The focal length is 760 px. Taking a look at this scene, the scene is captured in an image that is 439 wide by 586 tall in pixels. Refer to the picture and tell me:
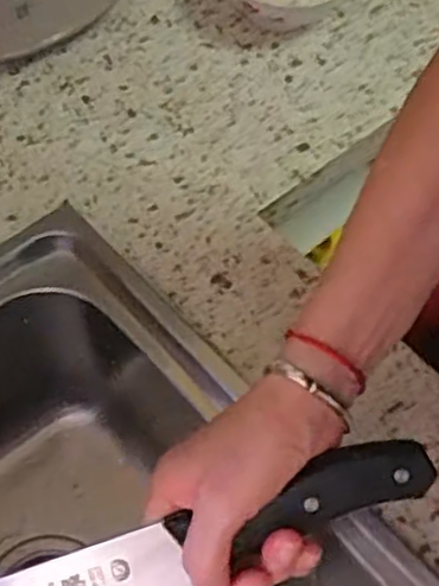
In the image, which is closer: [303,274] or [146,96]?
[303,274]

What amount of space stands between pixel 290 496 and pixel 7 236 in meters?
0.315

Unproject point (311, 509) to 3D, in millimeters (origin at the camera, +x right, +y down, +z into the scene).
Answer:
(43, 101, 368)

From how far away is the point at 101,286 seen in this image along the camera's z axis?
549mm

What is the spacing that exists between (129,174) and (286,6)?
213 mm

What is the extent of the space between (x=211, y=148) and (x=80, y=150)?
4.37 inches

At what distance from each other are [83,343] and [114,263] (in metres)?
0.091

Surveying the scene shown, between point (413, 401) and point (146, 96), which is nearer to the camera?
point (413, 401)

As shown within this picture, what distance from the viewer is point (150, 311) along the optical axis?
0.544 metres

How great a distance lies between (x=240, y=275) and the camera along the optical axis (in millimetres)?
569

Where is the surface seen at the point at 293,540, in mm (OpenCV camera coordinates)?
(34, 113, 360)

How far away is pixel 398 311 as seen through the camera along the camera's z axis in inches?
14.87

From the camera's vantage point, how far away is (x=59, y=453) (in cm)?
67.6

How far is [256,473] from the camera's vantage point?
0.347 m

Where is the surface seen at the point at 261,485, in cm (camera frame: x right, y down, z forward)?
(1.9, 8.6, 34.8)

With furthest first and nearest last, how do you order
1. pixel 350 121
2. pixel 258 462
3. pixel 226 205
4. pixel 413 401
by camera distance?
pixel 350 121 → pixel 226 205 → pixel 413 401 → pixel 258 462

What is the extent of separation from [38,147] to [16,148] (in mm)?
19

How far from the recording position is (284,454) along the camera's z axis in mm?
351

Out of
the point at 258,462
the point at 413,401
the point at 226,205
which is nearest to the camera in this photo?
the point at 258,462

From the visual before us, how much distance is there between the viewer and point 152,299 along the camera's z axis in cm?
55.0

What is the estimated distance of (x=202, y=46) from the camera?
701 mm

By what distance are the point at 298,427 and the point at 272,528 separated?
0.053 m

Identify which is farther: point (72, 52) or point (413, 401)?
point (72, 52)
